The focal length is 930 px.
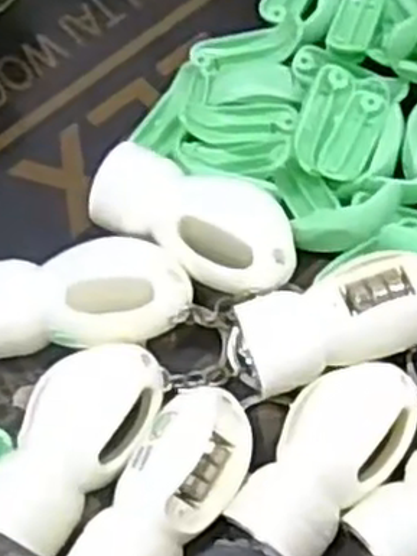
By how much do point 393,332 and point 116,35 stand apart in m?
0.16

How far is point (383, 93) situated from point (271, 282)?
0.276 ft

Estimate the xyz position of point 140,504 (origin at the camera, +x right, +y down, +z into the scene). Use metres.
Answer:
(-0.019, 0.063, 0.260)

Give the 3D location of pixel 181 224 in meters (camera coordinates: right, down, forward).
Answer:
(-0.008, -0.016, 0.297)

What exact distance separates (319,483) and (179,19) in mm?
190

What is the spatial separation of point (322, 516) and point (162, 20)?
0.20 meters

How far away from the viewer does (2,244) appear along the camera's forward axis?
0.33 meters

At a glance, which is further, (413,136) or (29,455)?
(413,136)

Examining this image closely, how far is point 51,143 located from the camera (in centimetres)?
34.6

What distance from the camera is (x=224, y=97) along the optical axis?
1.101 ft

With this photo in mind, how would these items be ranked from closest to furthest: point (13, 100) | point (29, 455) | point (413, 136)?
point (29, 455) → point (413, 136) → point (13, 100)

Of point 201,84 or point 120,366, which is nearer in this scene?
point 120,366

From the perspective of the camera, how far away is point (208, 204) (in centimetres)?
29.8

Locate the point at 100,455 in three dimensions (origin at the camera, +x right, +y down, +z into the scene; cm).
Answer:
(-3.1, 5.2, 27.4)

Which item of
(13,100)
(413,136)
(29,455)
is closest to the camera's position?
(29,455)

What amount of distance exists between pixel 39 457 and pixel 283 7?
0.19 m

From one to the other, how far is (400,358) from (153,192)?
95mm

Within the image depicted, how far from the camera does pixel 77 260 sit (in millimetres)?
297

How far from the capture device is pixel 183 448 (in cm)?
26.0

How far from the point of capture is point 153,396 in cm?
28.3

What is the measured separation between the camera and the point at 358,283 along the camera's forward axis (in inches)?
11.04

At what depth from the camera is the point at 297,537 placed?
255mm
